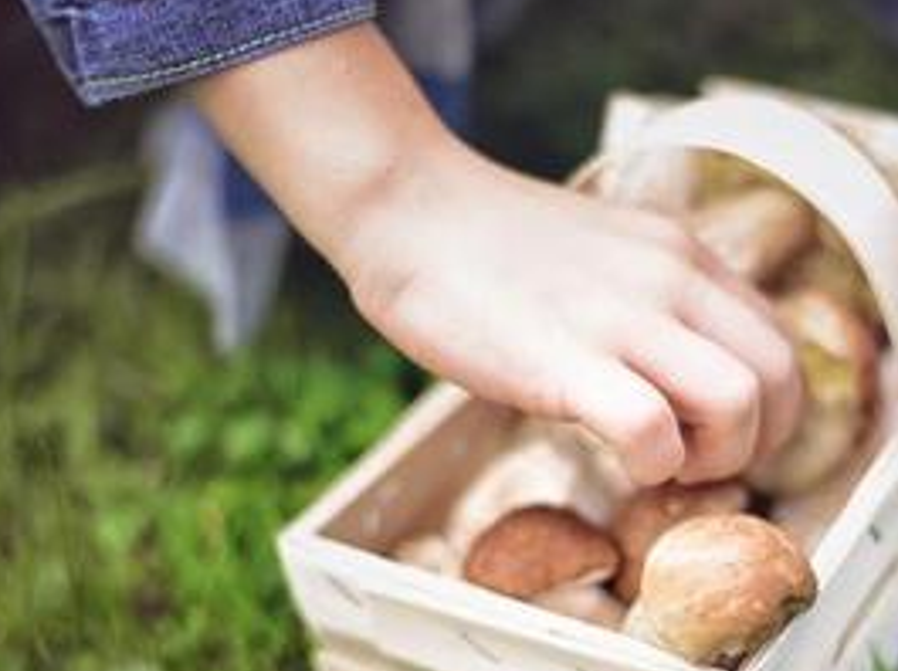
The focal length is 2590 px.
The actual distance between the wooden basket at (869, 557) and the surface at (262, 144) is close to 231 millimetres.
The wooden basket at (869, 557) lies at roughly 805 millimetres from the camera.
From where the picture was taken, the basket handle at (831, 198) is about 780 millimetres away.
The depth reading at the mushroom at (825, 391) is 829 millimetres.
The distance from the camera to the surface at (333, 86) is 809 millimetres.
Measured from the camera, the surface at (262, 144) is 818 millimetres away.
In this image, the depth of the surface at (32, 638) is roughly 927 millimetres.
